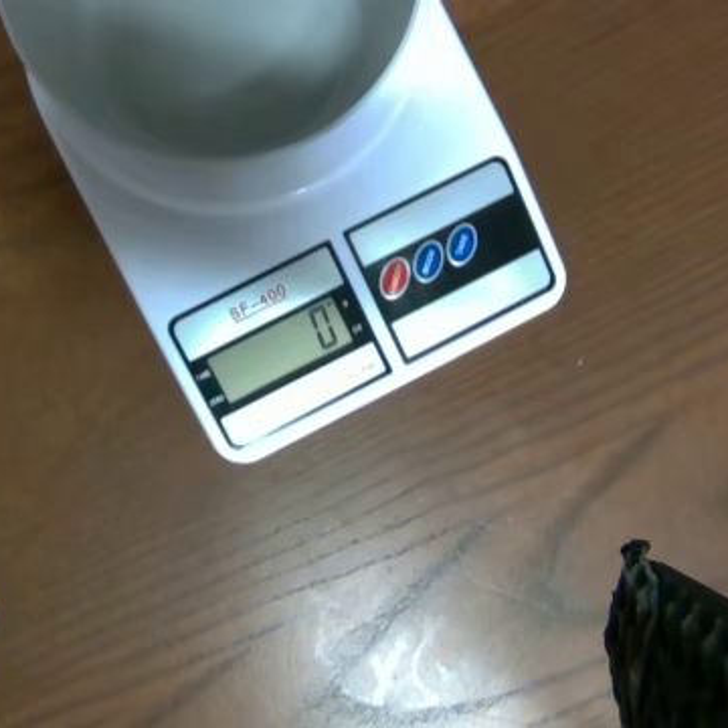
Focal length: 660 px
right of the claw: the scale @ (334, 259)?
Yes
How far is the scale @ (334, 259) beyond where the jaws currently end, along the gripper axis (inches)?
6.5in from the fingertips.
